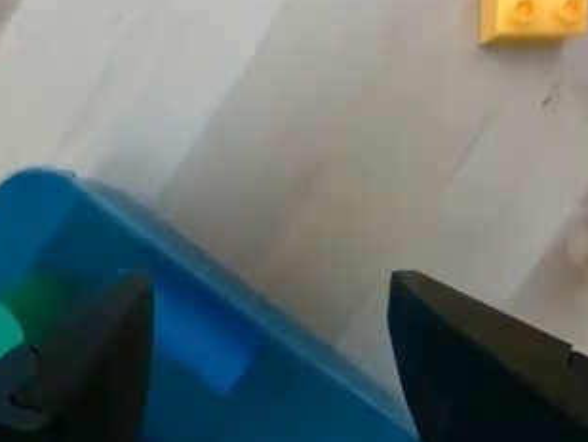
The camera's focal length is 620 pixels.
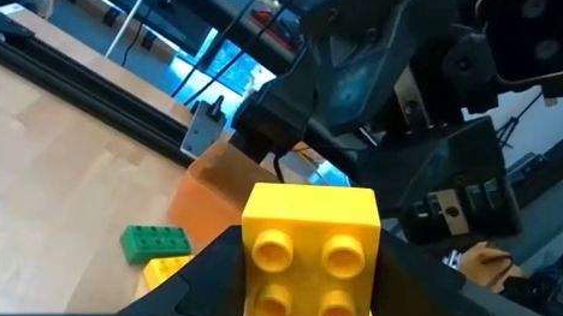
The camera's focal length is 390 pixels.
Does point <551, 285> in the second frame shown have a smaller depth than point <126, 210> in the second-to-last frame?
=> no
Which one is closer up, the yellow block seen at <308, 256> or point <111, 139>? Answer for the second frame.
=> the yellow block seen at <308, 256>
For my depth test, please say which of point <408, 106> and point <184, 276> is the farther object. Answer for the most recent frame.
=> point <408, 106>
